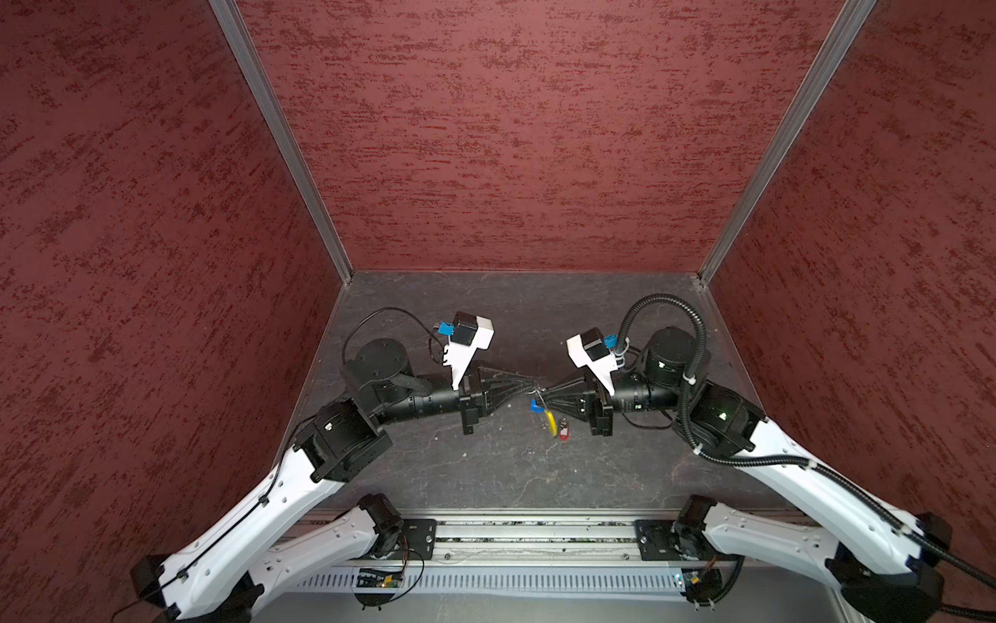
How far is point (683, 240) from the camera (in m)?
1.174
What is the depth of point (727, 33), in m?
0.756
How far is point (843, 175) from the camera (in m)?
0.764
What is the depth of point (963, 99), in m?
0.572
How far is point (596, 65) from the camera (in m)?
0.792
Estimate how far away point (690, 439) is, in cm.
46.5
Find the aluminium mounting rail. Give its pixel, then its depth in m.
(460, 541), 0.767 m
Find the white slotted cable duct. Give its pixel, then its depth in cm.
(417, 582), 69.8 cm
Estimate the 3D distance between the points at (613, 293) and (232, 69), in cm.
108.4
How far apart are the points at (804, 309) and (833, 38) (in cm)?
55.7
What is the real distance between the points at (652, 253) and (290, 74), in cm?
106.6
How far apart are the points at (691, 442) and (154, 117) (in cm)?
92.3
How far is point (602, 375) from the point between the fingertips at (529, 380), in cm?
9.7
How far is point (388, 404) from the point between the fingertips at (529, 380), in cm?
18.7
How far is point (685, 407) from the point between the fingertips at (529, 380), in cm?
20.4
